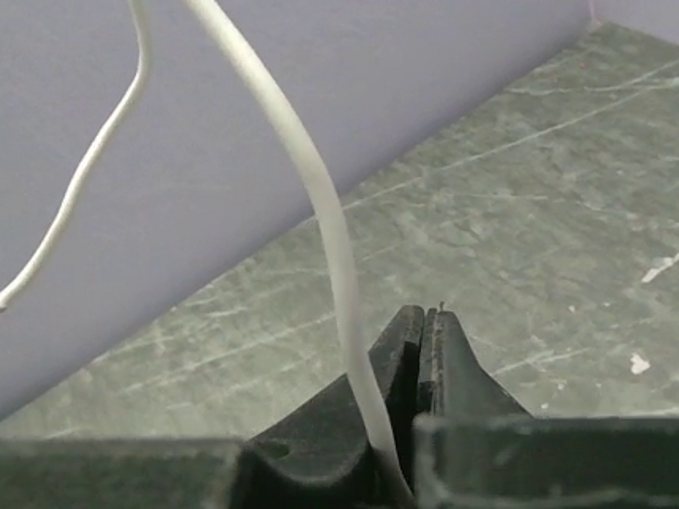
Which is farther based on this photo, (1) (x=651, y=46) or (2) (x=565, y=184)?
(1) (x=651, y=46)

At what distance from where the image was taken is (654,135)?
51.9 cm

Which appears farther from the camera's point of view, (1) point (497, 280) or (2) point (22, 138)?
(2) point (22, 138)

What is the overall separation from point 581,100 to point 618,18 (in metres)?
0.132

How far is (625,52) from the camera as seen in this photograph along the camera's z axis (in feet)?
2.006

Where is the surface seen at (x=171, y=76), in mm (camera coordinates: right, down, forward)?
(-126, -137, 553)

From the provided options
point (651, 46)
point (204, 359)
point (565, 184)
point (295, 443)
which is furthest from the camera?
point (651, 46)

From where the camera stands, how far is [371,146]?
65.4 cm

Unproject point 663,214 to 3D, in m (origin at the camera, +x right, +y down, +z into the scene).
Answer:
(0.231, -0.029, 0.460)

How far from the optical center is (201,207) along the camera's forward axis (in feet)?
2.018

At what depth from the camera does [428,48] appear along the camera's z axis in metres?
0.629

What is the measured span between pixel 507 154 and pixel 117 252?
33.7 cm

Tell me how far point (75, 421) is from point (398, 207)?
305mm

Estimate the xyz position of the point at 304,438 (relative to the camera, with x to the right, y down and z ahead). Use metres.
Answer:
(-0.004, 0.021, 0.080)

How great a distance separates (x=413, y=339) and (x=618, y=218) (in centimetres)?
40.4

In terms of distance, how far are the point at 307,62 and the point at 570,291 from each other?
298 millimetres

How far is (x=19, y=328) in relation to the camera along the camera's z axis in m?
0.603

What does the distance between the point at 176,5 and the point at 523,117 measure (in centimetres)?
30.2

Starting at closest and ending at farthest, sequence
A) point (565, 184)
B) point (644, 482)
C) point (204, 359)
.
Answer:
point (644, 482) < point (565, 184) < point (204, 359)

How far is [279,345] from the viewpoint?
0.534m

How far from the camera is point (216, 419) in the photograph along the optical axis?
0.510 meters

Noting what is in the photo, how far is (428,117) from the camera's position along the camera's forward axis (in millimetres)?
663

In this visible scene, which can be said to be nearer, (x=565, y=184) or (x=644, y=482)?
(x=644, y=482)
